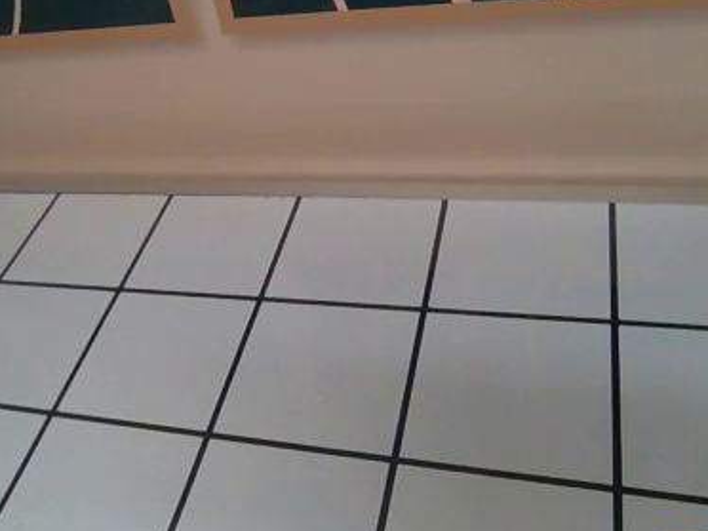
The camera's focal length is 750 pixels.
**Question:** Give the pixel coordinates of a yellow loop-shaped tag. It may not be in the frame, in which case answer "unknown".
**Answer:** unknown

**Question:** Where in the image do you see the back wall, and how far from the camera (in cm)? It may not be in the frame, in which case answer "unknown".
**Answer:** [410, 109], 51.7 centimeters

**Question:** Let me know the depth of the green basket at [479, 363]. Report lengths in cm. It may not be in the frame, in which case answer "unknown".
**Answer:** unknown

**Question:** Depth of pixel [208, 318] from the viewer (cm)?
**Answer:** 45.4

